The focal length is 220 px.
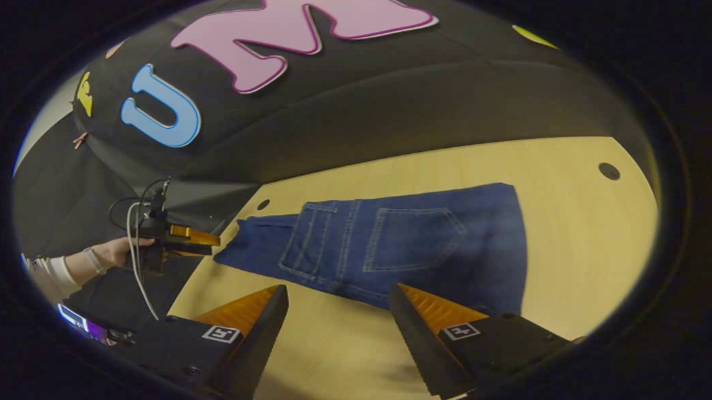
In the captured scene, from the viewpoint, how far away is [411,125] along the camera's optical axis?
0.381 metres

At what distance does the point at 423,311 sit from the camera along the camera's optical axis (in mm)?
106

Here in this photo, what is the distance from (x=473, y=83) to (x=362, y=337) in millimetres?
442

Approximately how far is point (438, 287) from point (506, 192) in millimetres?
154

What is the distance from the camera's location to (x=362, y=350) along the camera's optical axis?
0.650 ft

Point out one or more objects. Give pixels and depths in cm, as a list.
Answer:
- cuffs [244, 242]: 48.8 cm

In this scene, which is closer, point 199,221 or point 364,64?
point 364,64

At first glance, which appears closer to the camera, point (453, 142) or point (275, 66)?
point (275, 66)

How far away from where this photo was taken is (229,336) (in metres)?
0.062

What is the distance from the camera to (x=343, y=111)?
0.371 meters

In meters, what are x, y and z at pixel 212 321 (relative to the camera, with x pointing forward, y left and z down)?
(0.077, 0.072, 0.072)

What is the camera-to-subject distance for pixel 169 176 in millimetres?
552

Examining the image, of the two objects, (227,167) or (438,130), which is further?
(227,167)

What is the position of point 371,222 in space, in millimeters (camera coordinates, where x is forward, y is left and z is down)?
(295, -22, 34)

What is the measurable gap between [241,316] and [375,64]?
1.213 ft

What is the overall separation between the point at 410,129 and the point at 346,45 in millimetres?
217

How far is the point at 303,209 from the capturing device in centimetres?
34.7

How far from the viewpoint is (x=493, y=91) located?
10.47 inches
